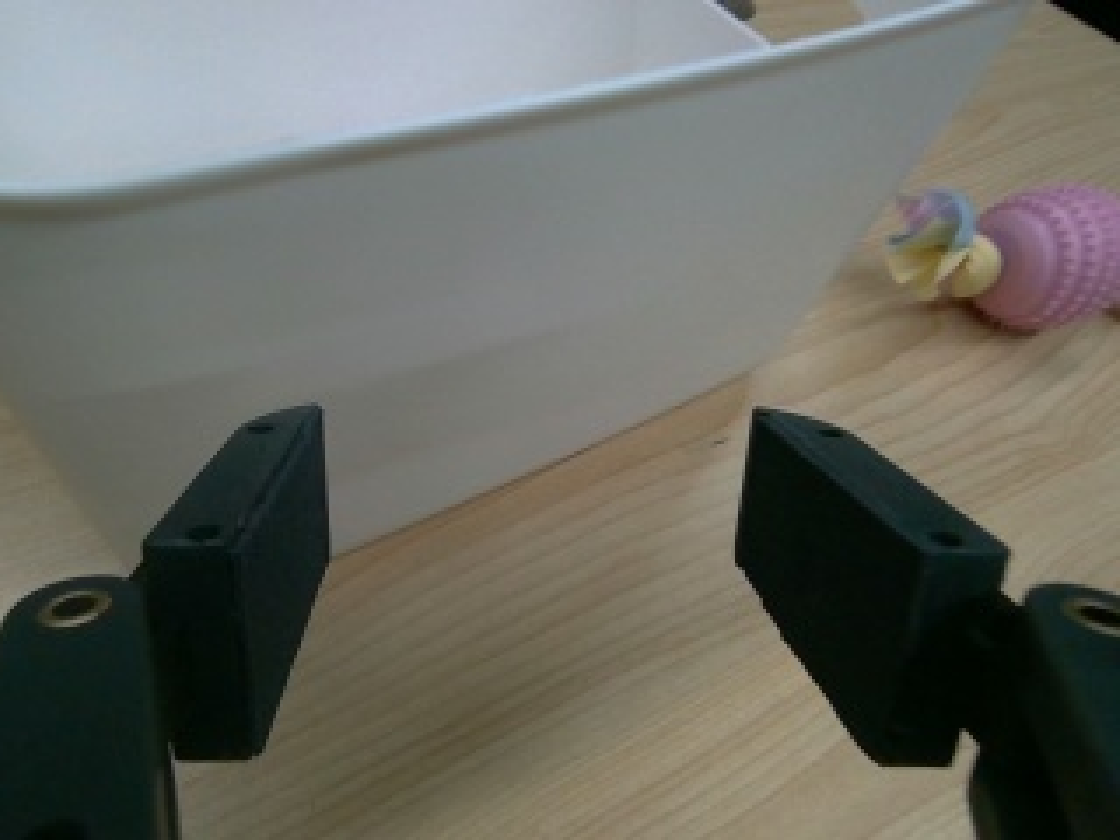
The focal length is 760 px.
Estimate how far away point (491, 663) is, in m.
0.216
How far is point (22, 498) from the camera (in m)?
0.225
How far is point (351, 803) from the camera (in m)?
0.192
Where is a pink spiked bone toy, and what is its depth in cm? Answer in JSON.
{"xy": [1051, 260], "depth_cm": 28.2}
